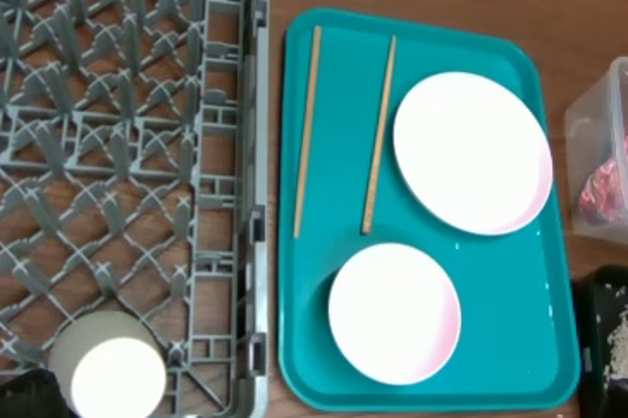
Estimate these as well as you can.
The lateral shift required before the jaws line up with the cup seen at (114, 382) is 0.135 meters to the left.
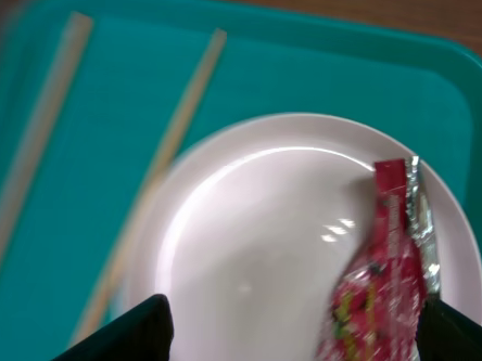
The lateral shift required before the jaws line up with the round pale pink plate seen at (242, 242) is 0.029 meters to the left.
